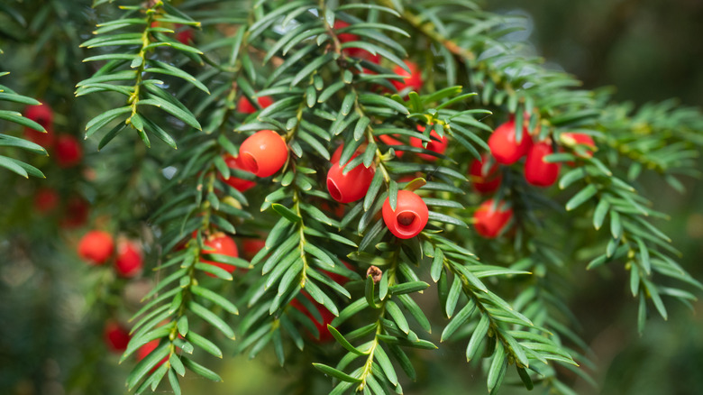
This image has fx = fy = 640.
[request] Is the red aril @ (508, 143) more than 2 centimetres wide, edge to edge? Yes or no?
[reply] no
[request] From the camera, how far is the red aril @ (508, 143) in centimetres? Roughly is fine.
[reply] about 15 centimetres
